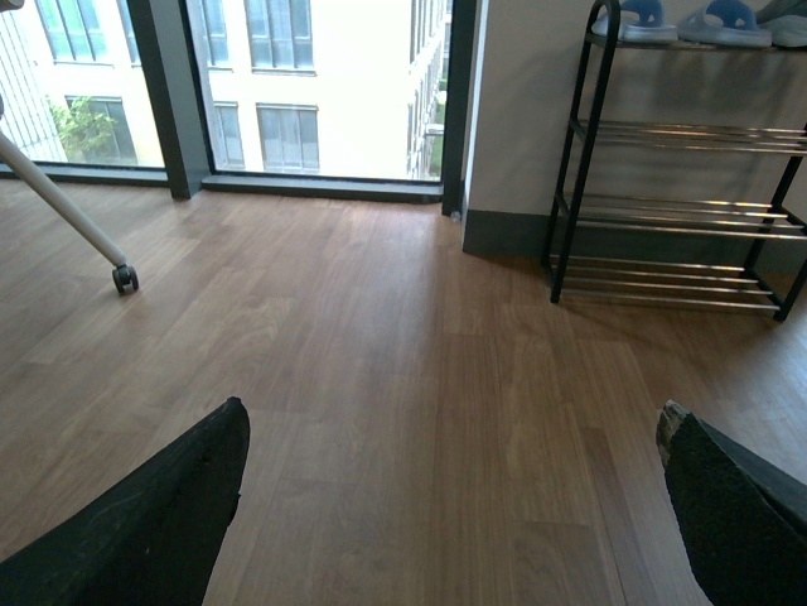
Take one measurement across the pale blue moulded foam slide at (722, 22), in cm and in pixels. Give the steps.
Real size ≈ 12.1 cm
Opposite edges: (682, 20), (757, 24)
Size in the image = sqrt((757 - 682)^2 + (24 - 20)^2) = 75 px
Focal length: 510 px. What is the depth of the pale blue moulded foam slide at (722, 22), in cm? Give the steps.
Depth = focal length * real size / size in the image = 510 * 12.1 / 75 = 82.3 cm
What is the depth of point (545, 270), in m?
1.198
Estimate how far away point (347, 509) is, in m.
0.656
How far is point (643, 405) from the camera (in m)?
0.804
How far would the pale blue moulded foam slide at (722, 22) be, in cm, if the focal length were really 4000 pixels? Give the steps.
Depth = focal length * real size / size in the image = 4000 * 12.1 / 75 = 645.3 cm
